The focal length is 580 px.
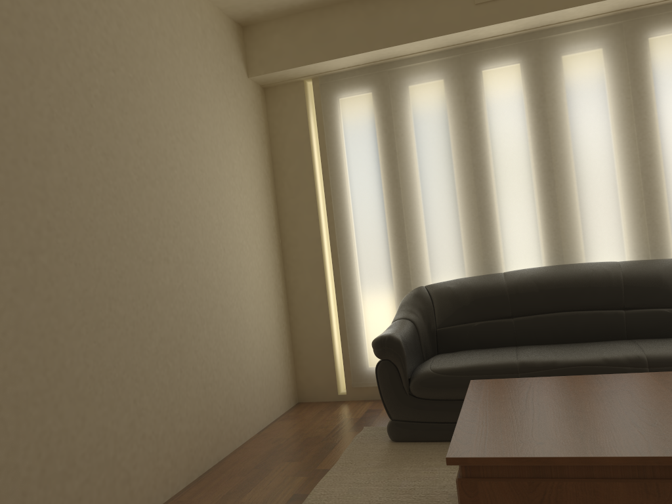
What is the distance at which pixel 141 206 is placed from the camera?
303 centimetres

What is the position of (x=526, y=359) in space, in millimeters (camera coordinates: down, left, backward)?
(603, -1071, -3271)

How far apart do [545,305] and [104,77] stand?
9.55ft

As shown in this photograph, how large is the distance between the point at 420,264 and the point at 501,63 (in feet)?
5.16

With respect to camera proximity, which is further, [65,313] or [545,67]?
[545,67]

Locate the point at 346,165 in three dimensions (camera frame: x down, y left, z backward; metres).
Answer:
(-0.68, -0.08, -4.58)

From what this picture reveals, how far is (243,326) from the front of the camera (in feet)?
13.0

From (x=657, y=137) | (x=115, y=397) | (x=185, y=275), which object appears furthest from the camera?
(x=657, y=137)

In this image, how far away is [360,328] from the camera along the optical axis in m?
4.57

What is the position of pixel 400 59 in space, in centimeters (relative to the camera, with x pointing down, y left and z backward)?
(-147, -49, -444)

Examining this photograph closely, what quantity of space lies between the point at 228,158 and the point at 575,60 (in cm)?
253

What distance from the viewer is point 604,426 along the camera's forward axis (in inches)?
75.6

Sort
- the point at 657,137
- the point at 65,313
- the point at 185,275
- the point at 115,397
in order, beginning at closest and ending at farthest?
1. the point at 65,313
2. the point at 115,397
3. the point at 185,275
4. the point at 657,137

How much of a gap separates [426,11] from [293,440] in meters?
3.07

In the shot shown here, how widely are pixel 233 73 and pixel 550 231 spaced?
256 cm

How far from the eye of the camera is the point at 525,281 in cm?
385

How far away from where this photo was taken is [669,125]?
12.8ft

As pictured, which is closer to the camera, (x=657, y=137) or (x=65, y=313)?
(x=65, y=313)

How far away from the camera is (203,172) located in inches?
145

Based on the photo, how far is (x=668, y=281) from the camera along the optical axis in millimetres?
3579

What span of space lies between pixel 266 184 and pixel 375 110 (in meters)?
1.03

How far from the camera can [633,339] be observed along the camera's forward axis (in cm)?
349

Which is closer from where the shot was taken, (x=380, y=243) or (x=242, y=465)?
(x=242, y=465)
